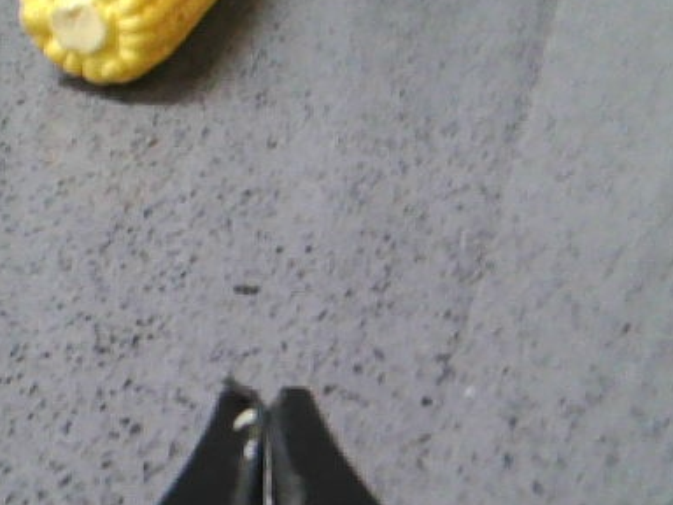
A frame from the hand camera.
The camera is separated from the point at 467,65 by 313 millimetres.
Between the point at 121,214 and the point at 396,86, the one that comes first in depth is the point at 121,214.
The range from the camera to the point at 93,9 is 244 millimetres.
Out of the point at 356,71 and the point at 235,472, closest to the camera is the point at 235,472.
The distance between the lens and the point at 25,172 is 229 millimetres.
